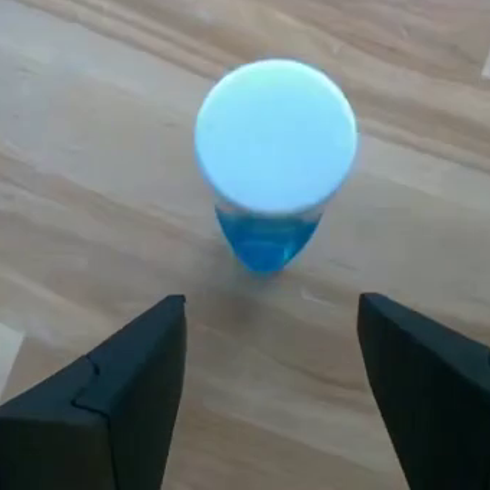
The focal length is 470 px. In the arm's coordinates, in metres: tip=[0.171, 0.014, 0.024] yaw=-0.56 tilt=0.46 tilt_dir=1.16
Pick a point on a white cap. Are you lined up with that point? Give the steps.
White cap: pixel (275, 153)
Going straight down, the gripper lands at: (278, 299)
Gap right in the picture ≈ -0.002 m
Gap up in the picture ≈ 0.024 m
Picture right, in the arm's axes = (cos(yaw), sin(yaw)) = (cos(-0.56), sin(-0.56)) = (0.847, -0.531)
Picture up, in the arm's axes = (-sin(yaw), cos(yaw)) = (0.531, 0.847)
Move = gap right × picture right + gap up × picture up = -0.002 × (0.847, -0.531) + 0.024 × (0.531, 0.847) = (0.011, 0.021) m
Goal = tip + move = (0.171, 0.014) + (0.011, 0.021) = (0.182, 0.035) m
Distance to move = √(0.011² + 0.021²) = 0.024 m
Lined up (within 0.02 m)? 0.024 ≥ 0.02, so no
